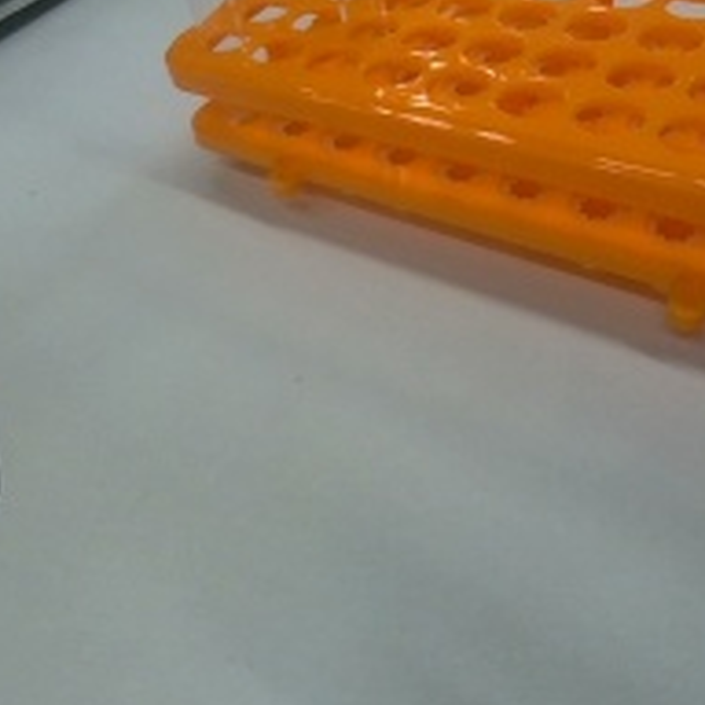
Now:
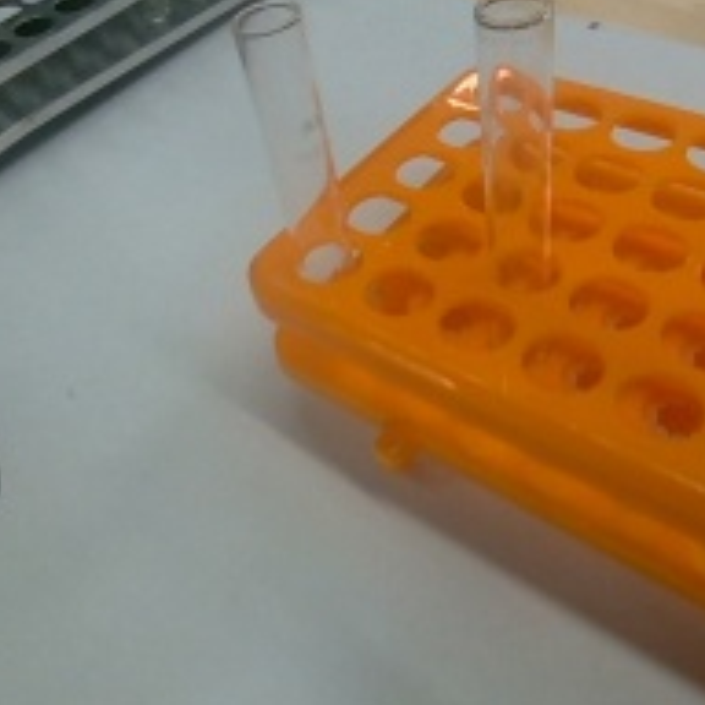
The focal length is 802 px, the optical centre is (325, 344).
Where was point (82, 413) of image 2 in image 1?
[43, 202]
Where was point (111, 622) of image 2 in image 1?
[70, 318]
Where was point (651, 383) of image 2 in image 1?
[454, 76]
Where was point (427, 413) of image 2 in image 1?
[307, 145]
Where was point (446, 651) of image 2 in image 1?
[324, 303]
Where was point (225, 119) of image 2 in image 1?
[157, 9]
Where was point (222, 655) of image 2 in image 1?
[155, 325]
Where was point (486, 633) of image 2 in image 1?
[355, 291]
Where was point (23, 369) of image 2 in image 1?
out of view
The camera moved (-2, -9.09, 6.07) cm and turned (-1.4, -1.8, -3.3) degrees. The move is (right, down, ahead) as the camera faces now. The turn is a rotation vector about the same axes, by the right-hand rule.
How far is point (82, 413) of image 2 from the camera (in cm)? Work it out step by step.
Same point in image 1: (43, 202)
Lens distortion: small
Without the rotation = (43, 202) rotated by (1.4, 1.8, 3.3) degrees = (79, 168)
Parallax in y = 168 - 413 = -245 px
Pixels from centre = 168 - 344 = -176 px
Depth = (focal length × move down - pixels from centre × move ahead) / parallax = (802 × (-9.09) - (-176) × 6.07) / (-245) = (-7290.18 - (-1068.32)) / (-245) = -6221.86 / (-245) = 25.4 cm
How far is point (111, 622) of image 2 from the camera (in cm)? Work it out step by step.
Same point in image 1: (70, 318)
Lens distortion: small
Without the rotation = (70, 318) rotated by (1.4, 1.8, 3.3) degrees = (100, 285)
Parallax in y = 285 - 622 = -337 px
Pixels from centre = 285 - 344 = -59 px
Depth = (focal length × move down - pixels from centre × move ahead) / parallax = (802 × (-9.09) - (-59) × 6.07) / (-337) = (-7290.18 - (-358.13)) / (-337) = -6932.05 / (-337) = 20.6 cm
